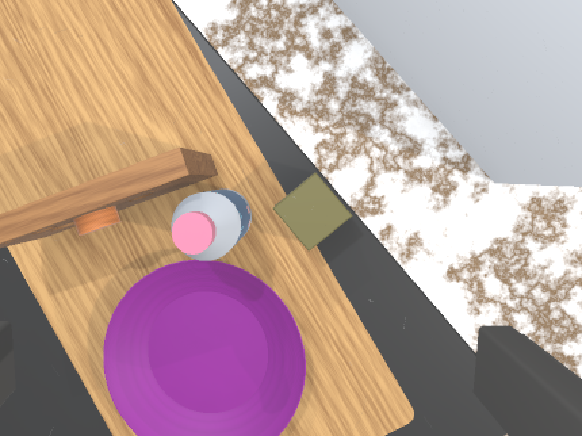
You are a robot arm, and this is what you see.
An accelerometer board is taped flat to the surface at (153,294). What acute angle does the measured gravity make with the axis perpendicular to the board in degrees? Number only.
33
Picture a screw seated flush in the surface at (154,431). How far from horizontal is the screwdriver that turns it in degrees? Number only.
54
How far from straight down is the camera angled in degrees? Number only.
6
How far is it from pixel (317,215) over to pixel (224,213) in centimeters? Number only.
9.4
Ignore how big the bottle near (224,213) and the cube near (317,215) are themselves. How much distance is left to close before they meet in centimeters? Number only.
2.5
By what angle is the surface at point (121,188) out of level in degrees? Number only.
1
